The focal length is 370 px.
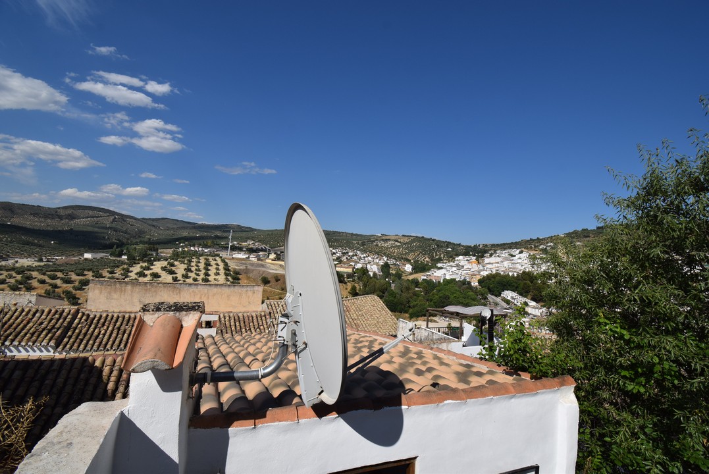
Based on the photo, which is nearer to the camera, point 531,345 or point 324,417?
point 324,417

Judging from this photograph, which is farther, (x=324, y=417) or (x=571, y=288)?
(x=571, y=288)

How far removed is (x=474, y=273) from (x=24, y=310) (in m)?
70.7

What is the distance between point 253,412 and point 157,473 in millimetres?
679

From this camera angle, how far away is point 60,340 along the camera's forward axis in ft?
46.2

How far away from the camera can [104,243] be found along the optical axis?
2662 inches

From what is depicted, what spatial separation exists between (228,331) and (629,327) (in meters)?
15.9

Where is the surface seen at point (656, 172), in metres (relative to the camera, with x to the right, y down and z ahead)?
(4.26, -0.91, 5.17)

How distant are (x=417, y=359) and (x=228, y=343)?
339 centimetres

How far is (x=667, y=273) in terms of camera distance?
188 inches

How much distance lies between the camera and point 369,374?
4090 millimetres

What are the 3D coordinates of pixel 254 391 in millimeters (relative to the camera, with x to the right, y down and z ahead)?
(-916, 1414, 3354)

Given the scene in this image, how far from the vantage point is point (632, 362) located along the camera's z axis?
425cm

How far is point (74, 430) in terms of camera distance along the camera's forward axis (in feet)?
6.49

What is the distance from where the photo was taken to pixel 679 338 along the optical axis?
13.6ft

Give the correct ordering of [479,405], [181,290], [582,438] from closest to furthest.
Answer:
[479,405]
[582,438]
[181,290]

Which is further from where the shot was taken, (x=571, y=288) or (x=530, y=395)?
(x=571, y=288)

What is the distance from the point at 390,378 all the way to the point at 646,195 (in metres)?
4.59

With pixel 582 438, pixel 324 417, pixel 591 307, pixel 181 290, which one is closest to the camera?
pixel 324 417

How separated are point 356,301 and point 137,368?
24.5m

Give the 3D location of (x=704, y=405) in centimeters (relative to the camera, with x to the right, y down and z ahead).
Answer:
(370, 179, 387)

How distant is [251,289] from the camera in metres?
24.5

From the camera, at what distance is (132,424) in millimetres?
2174
